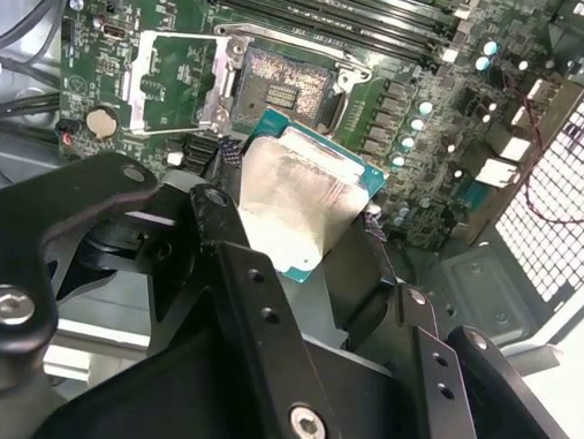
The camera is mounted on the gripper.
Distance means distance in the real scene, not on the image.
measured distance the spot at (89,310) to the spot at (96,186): 152 millimetres
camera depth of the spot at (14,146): 320 millimetres
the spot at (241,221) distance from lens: 107 millimetres
